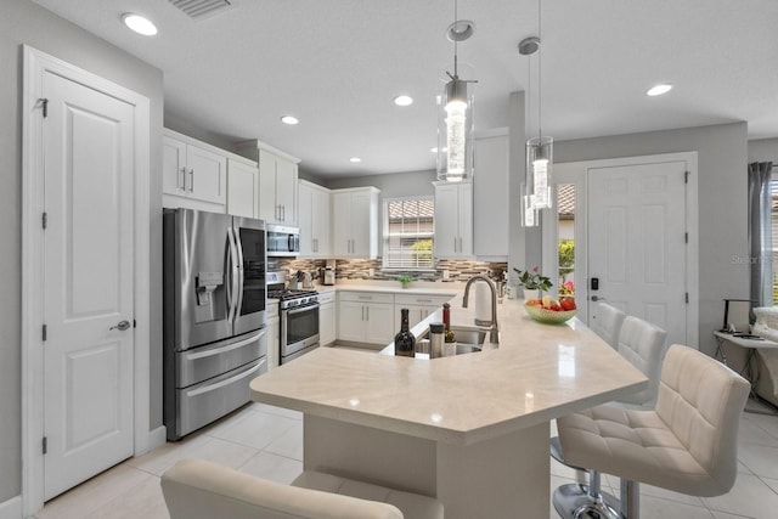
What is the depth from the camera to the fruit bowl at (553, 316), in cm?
202.5
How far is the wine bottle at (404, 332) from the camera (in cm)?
151.7
